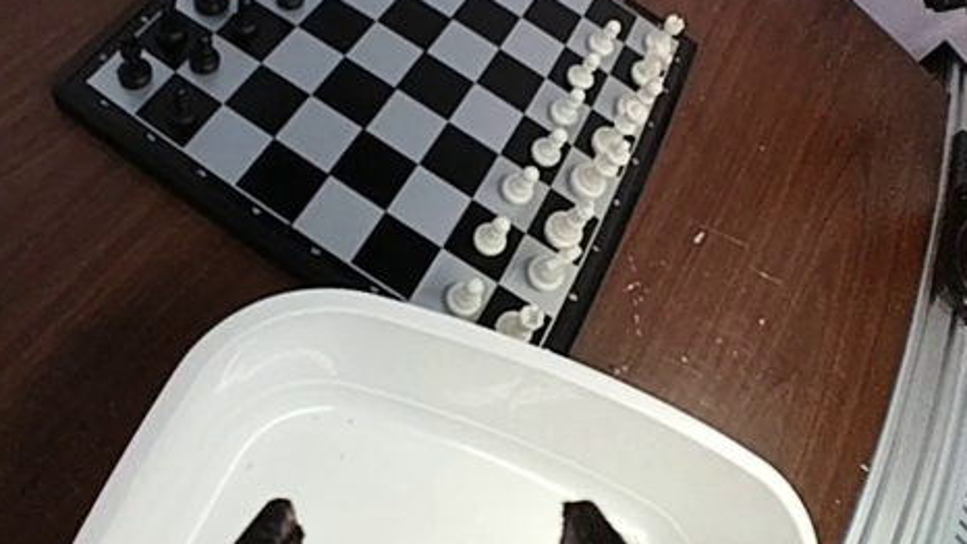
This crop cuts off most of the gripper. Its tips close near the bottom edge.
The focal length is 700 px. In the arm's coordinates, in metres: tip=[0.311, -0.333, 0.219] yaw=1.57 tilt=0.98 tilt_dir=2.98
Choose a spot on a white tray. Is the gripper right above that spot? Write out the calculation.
White tray: at (428, 443)
Where the gripper would land: (318, 539)
Error right in the image ≈ 0.046 m
Error up in the image ≈ 0.045 m
Image right, in the arm's axes = (cos(yaw), sin(yaw)) = (cos(1.57), sin(1.57)) = (0.001, 1.000)
Image up, in the arm's axes = (-sin(yaw), cos(yaw)) = (-1.000, 0.001)
Move = error right · image right + error up · image up = 0.046 · (0.001, 1.000) + 0.045 · (-1.000, 0.001) = (-0.045, 0.046) m
Target = tip + move = (0.311, -0.333) + (-0.045, 0.046) = (0.266, -0.287) m
Length of the move = √((-0.045)² + 0.046²) = 0.064 m
Lined up (within 0.02 m)? 0.064 ≥ 0.02, so no
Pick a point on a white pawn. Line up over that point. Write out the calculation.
White pawn: at (519, 183)
Where the gripper would land: (318, 539)
Error right in the image ≈ 0.085 m
Error up in the image ≈ 0.168 m
Image right, in the arm's axes = (cos(yaw), sin(yaw)) = (cos(1.57), sin(1.57)) = (0.001, 1.000)
Image up, in the arm's axes = (-sin(yaw), cos(yaw)) = (-1.000, 0.001)
Move = error right · image right + error up · image up = 0.085 · (0.001, 1.000) + 0.168 · (-1.000, 0.001) = (-0.168, 0.085) m
Target = tip + move = (0.311, -0.333) + (-0.168, 0.085) = (0.143, -0.248) m
Length of the move = √((-0.168)² + 0.085²) = 0.188 m
Already lined up (within 0.02 m)? 0.188 ≥ 0.02, so no
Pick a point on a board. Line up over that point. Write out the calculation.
Board: at (368, 115)
Where the gripper would land: (318, 539)
Error right in the image ≈ 0.009 m
Error up in the image ≈ 0.201 m
Image right, in the arm's axes = (cos(yaw), sin(yaw)) = (cos(1.57), sin(1.57)) = (0.001, 1.000)
Image up, in the arm's axes = (-sin(yaw), cos(yaw)) = (-1.000, 0.001)
Move = error right · image right + error up · image up = 0.009 · (0.001, 1.000) + 0.201 · (-1.000, 0.001) = (-0.201, 0.009) m
Target = tip + move = (0.311, -0.333) + (-0.201, 0.009) = (0.110, -0.324) m
Length of the move = √((-0.201)² + 0.009²) = 0.201 m
Already lined up (within 0.02 m)? 0.201 ≥ 0.02, so no
